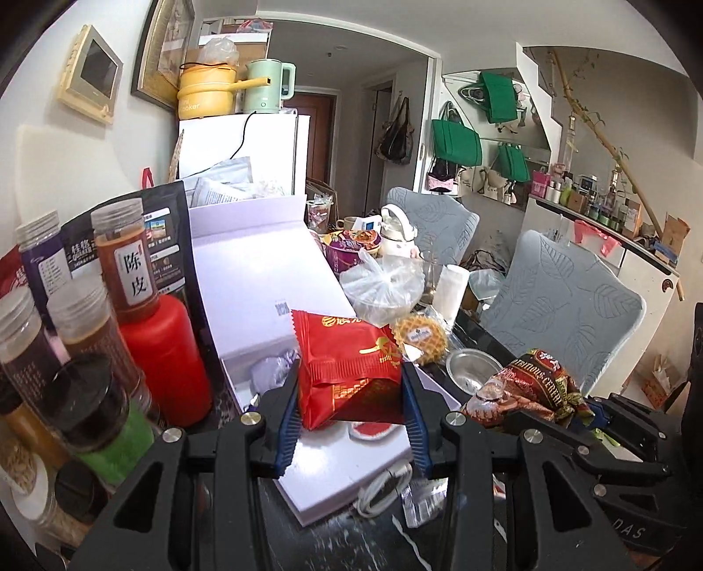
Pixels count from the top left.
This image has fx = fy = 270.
To reach the red snack packet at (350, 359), the metal bowl at (469, 367) would have to move horizontally in the image, toward the left.
depth from camera, the red snack packet vs the metal bowl at (469, 367): closer
